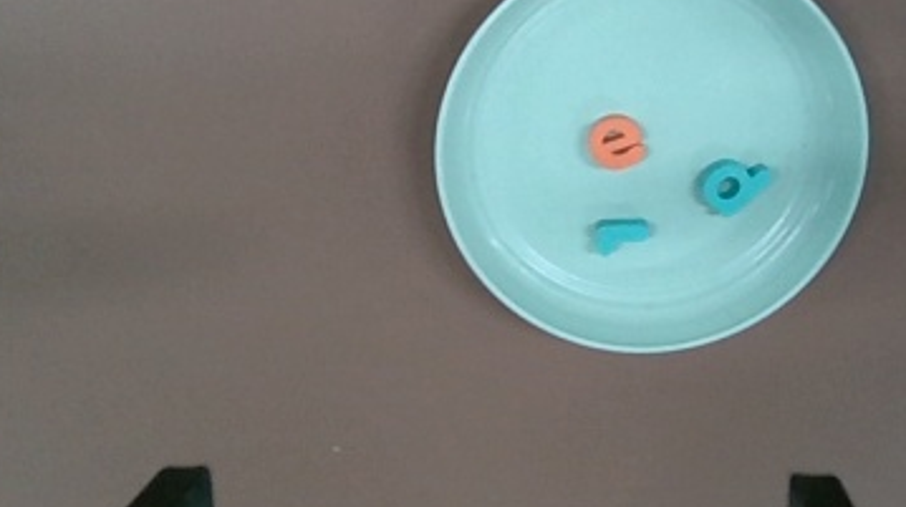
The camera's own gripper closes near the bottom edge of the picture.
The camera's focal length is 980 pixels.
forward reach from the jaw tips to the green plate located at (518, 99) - 297mm.
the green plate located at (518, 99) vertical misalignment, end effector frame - 45mm up.
